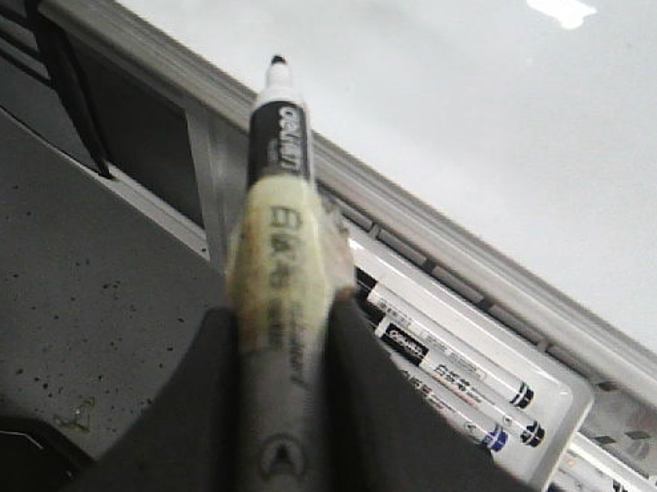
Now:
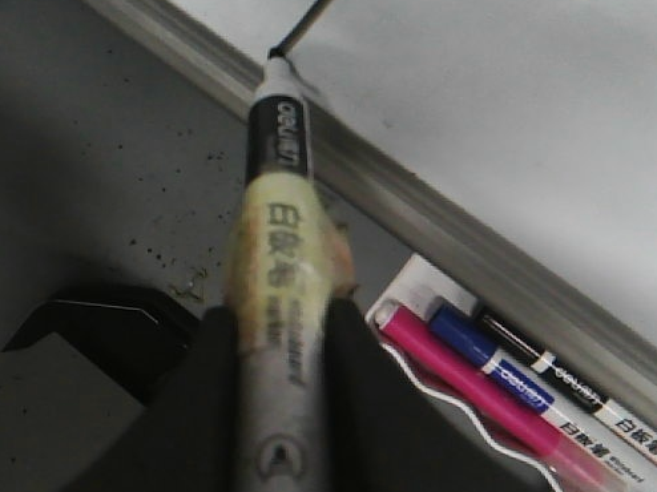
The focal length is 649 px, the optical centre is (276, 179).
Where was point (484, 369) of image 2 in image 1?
hidden
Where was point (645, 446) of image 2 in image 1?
[460, 392]
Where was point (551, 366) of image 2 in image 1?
[391, 336]
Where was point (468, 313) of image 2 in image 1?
hidden
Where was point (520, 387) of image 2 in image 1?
hidden
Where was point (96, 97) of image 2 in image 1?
out of view
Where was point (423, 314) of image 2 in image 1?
hidden
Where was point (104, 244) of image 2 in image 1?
out of view
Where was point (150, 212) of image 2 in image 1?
[41, 340]
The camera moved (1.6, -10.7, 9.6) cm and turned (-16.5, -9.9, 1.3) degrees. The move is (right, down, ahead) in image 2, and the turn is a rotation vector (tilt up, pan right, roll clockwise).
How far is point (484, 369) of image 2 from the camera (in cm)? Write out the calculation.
Same point in image 1: hidden, so can't triangulate
Depth by eye ≈ 30.8 cm
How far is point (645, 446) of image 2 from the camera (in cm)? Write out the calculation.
Same point in image 1: (460, 392)
Lens distortion: small
Corrected for the turn = (460, 392) rotated by (16.5, 9.9, -1.3) degrees = (579, 199)
Parallax in y = 199 − 446 = -247 px
Pixels from centre = 199 − 179 = 20 px
Depth = (focal length × move down − pixels from centre × move ahead) ÷ parallax = (649 × (-10.7) − 20 × 9.6) ÷ (-247) = (-6944.3 − 192) ÷ (-247) = -7136.3 ÷ (-247) = 28.9 cm
